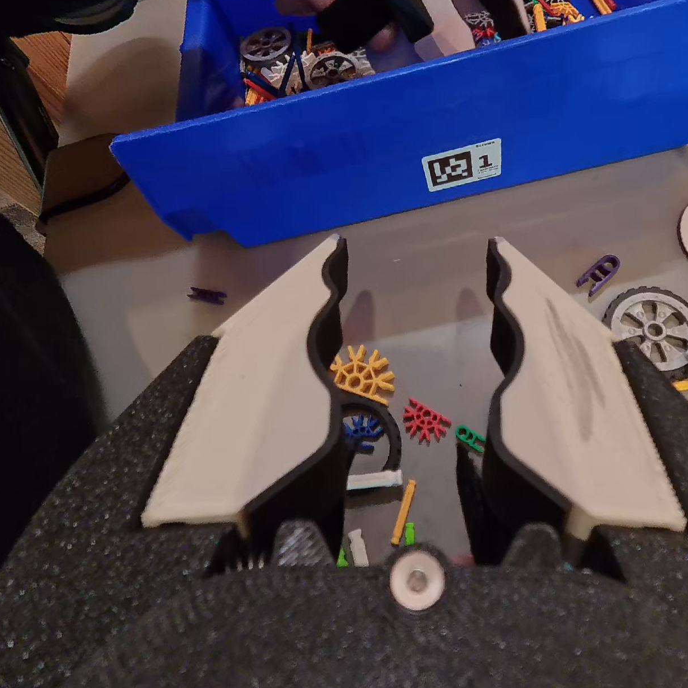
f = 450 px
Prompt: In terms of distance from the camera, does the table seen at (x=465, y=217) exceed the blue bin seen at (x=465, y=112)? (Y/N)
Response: Y

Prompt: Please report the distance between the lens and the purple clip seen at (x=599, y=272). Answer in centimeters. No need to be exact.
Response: The purple clip seen at (x=599, y=272) is at a depth of 21 centimeters.

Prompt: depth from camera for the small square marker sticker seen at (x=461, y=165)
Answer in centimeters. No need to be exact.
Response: Seen from the camera, the small square marker sticker seen at (x=461, y=165) lies at a depth of 22 centimeters.

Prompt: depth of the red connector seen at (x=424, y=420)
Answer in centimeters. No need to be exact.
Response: The estimated depth of the red connector seen at (x=424, y=420) from the camera is 21 centimeters.

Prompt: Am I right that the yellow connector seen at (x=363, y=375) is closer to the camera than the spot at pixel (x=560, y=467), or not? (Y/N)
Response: N

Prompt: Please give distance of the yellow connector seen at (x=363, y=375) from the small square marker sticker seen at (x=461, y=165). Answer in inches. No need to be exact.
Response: distance from the yellow connector seen at (x=363, y=375) to the small square marker sticker seen at (x=461, y=165) is roughly 5 inches

